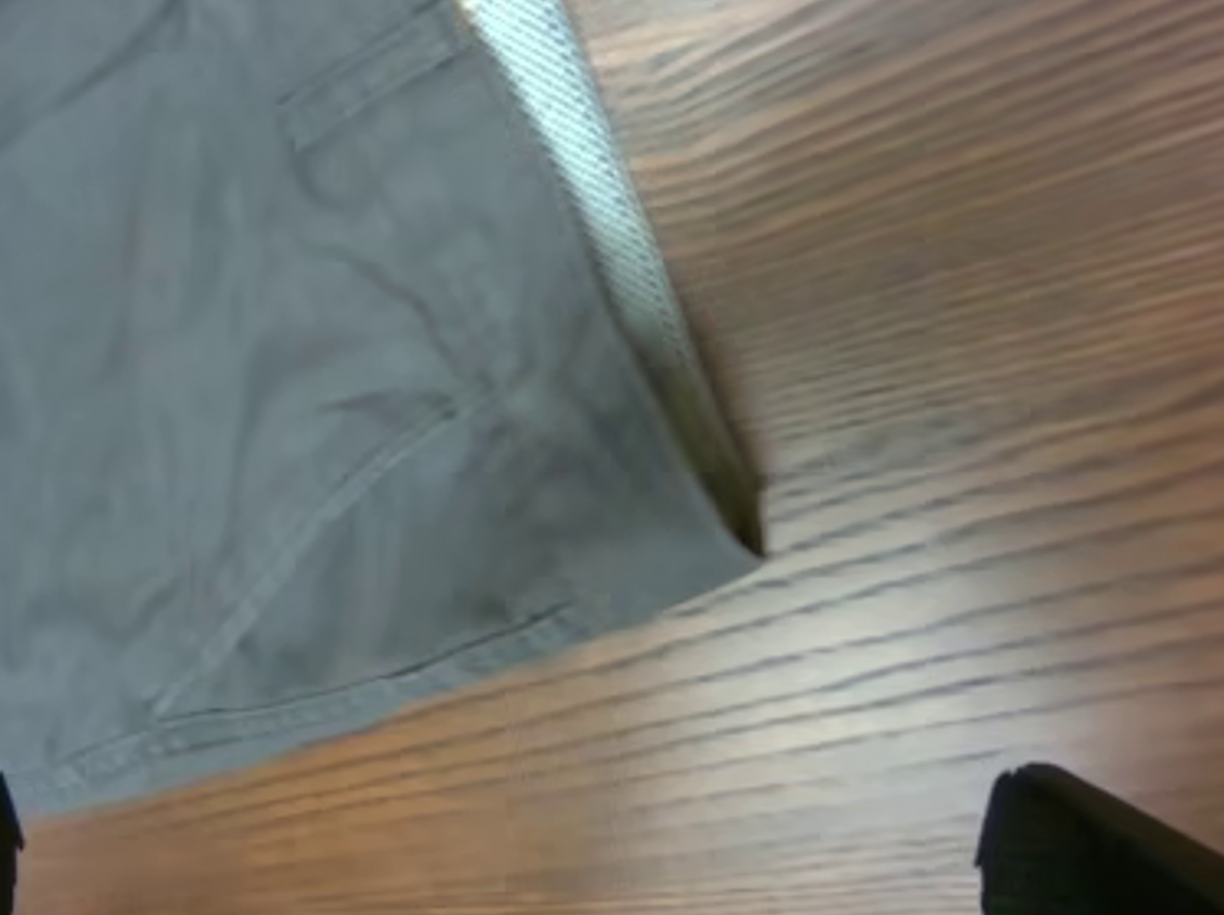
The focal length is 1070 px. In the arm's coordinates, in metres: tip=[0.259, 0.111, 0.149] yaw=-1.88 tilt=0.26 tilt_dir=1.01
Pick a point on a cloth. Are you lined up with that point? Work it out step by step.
Cloth: at (63, 434)
Where the gripper would land: (675, 336)
Gap right in the picture ≈ -0.166 m
Gap up in the picture ≈ -0.043 m
Picture right, in the arm's axes = (cos(yaw), sin(yaw)) = (cos(-1.88), sin(-1.88)) = (-0.304, -0.953)
Picture up, in the arm's axes = (-sin(yaw), cos(yaw)) = (0.953, -0.304)
Move = gap right × picture right + gap up × picture up = -0.166 × (-0.304, -0.953) + (-0.043) × (0.953, -0.304) = (0.009, 0.171) m
Target = tip + move = (0.259, 0.111) + (0.009, 0.171) = (0.268, 0.282) m
Length of the move = √(0.009² + 0.171²) = 0.171 m
Lined up (within 0.02 m)? 0.171 ≥ 0.02, so no
